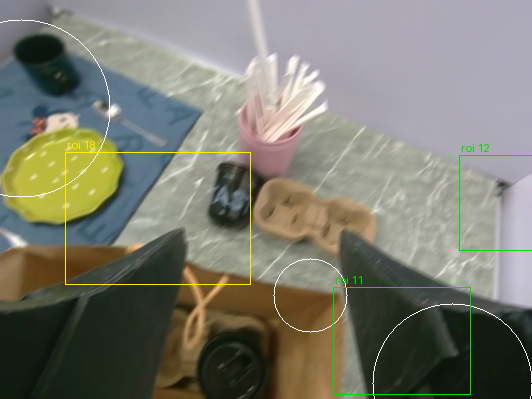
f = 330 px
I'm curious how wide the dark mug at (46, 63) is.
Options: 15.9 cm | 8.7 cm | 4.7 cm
8.7 cm
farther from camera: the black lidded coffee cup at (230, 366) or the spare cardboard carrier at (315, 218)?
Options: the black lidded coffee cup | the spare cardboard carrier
the spare cardboard carrier
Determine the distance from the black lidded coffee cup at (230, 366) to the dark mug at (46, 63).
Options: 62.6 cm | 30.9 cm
62.6 cm
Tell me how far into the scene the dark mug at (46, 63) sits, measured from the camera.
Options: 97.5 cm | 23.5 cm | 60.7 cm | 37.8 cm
60.7 cm
